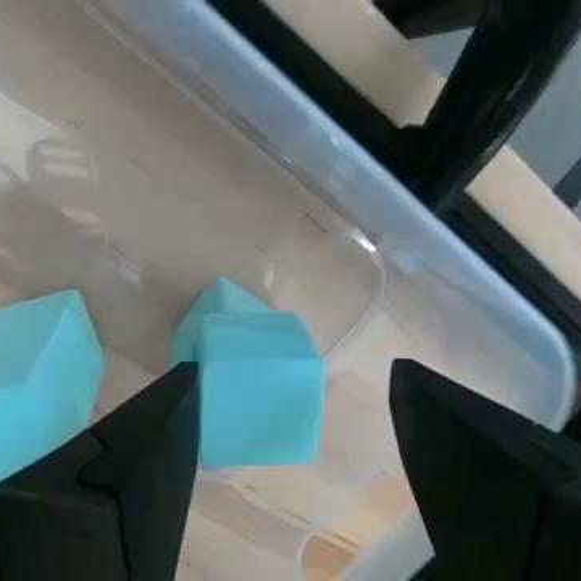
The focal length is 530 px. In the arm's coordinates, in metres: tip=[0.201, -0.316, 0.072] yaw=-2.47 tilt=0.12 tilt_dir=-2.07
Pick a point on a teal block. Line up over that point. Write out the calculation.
Teal block: at (226, 297)
Spot straight below the gripper: (288, 347)
Gap right in the picture ≈ -0.012 m
Gap up in the picture ≈ -0.003 m
Picture right, in the arm's axes = (cos(yaw), sin(yaw)) = (cos(-2.47), sin(-2.47)) = (-0.783, -0.622)
Picture up, in the arm's axes = (-sin(yaw), cos(yaw)) = (0.622, -0.783)
Move = gap right * picture right + gap up * picture up = -0.012 * (-0.783, -0.622) + (-0.003) * (0.622, -0.783) = (0.008, 0.010) m
New position = tip + move = (0.201, -0.316) + (0.008, 0.010) = (0.209, -0.306) m
Length of the move = sqrt(0.008^2 + 0.010^2) = 0.013 m
Lined up to begin with (within 0.02 m)? 0.013 < 0.02, so yes
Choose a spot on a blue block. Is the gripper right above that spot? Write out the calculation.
Blue block: at (4, 405)
Spot straight below the gripper: (288, 347)
Gap right in the picture ≈ -0.066 m
Gap up in the picture ≈ -0.010 m
Picture right, in the arm's axes = (cos(yaw), sin(yaw)) = (cos(-2.47), sin(-2.47)) = (-0.783, -0.622)
Picture up, in the arm's axes = (-sin(yaw), cos(yaw)) = (0.622, -0.783)
Move = gap right * picture right + gap up * picture up = -0.066 * (-0.783, -0.622) + (-0.010) * (0.622, -0.783) = (0.045, 0.049) m
New position = tip + move = (0.201, -0.316) + (0.045, 0.049) = (0.246, -0.267) m
Length of the move = sqrt(0.045^2 + 0.049^2) = 0.067 m
Lined up (within 0.02 m)? 0.067 >= 0.02, so no
